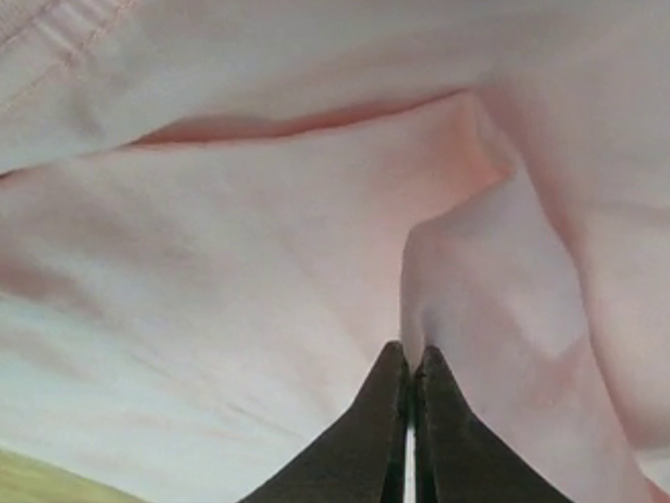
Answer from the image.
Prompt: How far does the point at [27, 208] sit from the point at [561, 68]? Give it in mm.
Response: 115

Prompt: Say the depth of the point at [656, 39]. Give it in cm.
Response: 14.1

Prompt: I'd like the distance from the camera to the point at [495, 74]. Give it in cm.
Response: 14.8

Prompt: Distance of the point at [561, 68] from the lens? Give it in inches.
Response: 5.8

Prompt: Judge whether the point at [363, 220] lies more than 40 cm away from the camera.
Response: no

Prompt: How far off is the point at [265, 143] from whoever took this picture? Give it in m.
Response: 0.162

